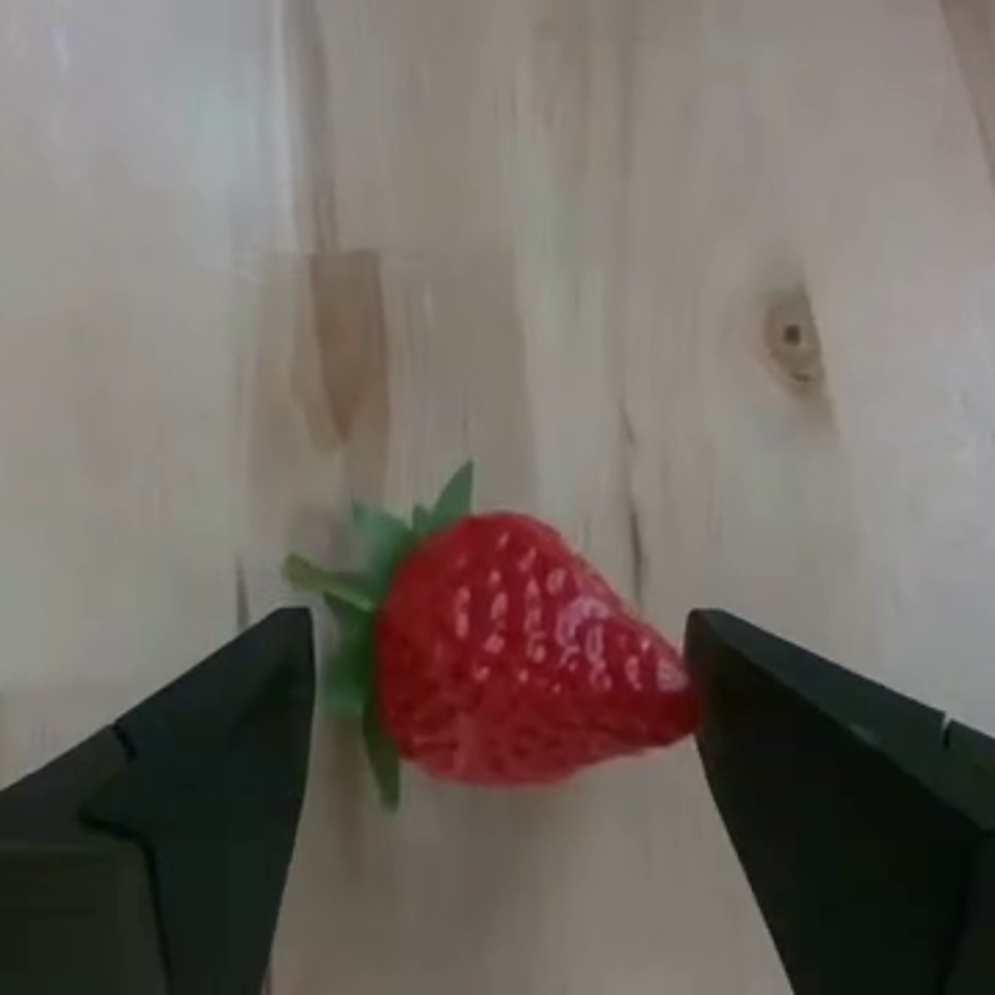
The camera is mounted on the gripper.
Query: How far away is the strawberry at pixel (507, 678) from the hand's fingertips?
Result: 6 millimetres
